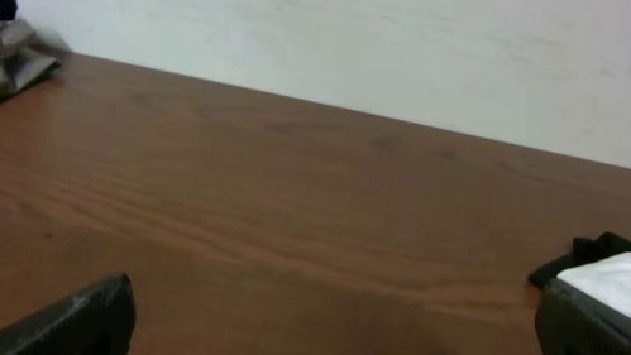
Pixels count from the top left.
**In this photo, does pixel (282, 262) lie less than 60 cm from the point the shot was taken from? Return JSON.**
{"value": true}

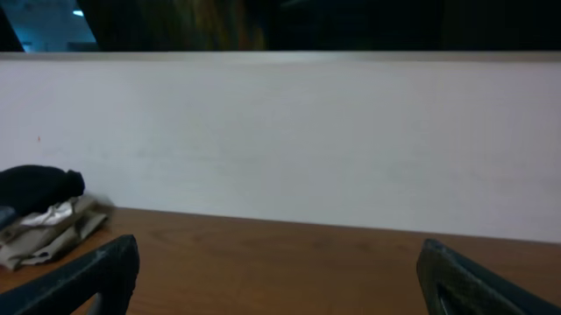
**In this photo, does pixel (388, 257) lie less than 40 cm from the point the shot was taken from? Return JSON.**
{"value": false}

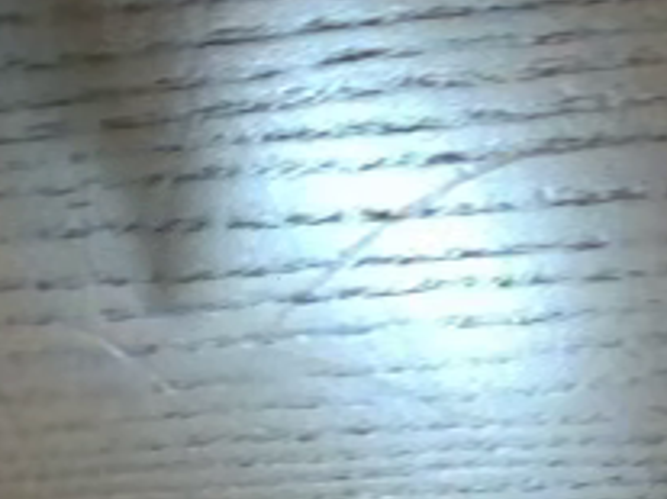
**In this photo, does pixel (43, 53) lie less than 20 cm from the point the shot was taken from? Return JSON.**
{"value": true}

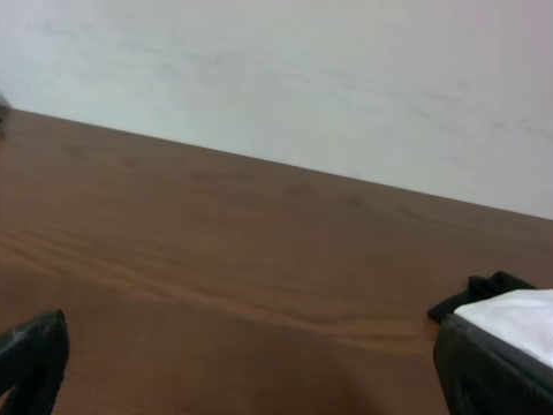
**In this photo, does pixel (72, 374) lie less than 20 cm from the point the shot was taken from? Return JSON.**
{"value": false}

